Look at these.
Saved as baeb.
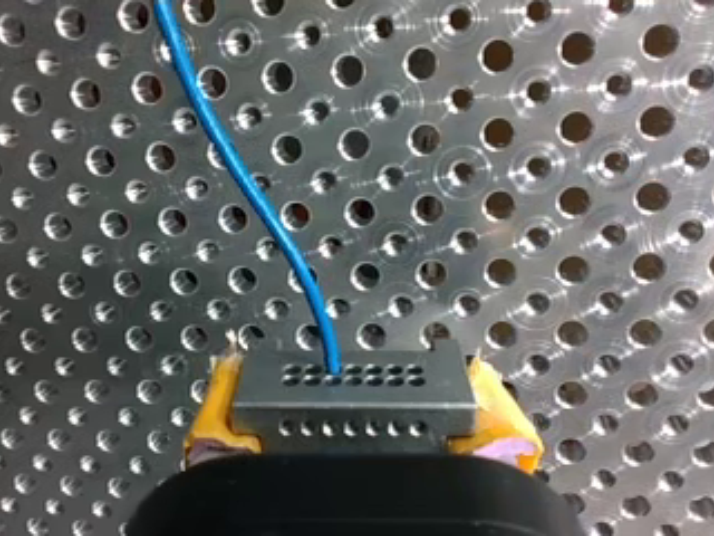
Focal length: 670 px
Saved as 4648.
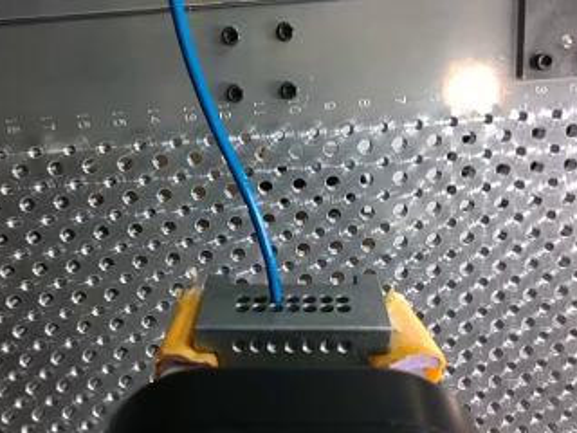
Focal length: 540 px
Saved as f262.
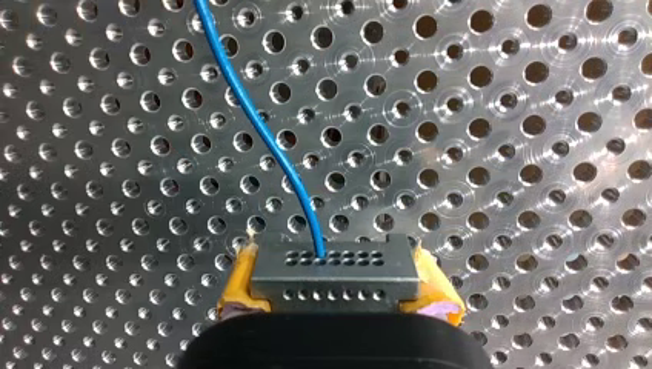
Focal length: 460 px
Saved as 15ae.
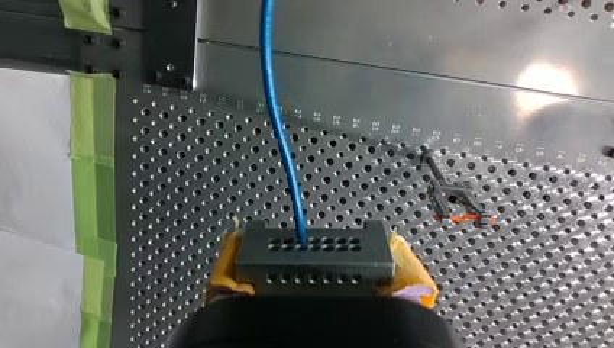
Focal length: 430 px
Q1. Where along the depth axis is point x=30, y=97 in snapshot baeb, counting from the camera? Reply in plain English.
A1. About 20.9 cm.

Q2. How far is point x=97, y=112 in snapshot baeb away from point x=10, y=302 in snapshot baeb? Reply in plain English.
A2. The distance is about 7.7 cm.

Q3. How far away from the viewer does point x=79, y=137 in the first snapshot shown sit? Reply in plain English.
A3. I'd estimate 20.8 cm.

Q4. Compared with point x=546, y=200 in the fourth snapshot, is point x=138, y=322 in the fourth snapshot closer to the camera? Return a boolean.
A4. false

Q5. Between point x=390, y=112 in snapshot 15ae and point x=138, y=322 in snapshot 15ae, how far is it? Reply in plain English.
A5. Around 39.7 cm.

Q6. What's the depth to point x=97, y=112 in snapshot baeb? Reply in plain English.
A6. Roughly 20.4 cm.

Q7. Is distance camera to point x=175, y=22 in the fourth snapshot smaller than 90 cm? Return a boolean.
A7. true

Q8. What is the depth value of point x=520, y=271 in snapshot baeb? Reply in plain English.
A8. Looks like 19.8 cm.

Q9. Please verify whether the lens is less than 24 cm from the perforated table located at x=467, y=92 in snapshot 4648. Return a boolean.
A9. false

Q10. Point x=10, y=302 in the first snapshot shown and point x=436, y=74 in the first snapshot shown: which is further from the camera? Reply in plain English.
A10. Point x=10, y=302 in the first snapshot shown is deeper.

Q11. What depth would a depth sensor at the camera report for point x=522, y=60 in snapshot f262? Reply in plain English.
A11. Looks like 17.5 cm.

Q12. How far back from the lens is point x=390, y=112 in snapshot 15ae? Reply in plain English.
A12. It's about 43.1 cm away.

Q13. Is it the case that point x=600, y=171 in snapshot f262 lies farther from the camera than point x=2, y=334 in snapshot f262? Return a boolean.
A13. false

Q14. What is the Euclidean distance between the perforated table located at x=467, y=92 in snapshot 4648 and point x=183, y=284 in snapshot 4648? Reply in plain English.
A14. My estimate is 20.3 cm.

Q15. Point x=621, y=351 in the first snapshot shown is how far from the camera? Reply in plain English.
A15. That's 20.1 cm.

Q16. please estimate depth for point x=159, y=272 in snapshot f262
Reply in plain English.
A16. Depth: 23.8 cm.

